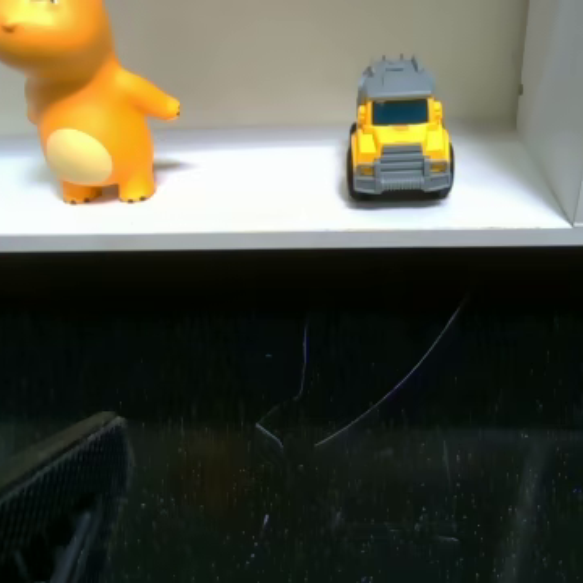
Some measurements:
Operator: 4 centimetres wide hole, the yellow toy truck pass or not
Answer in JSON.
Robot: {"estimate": false}
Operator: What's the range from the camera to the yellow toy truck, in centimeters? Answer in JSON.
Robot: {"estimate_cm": 28.9}
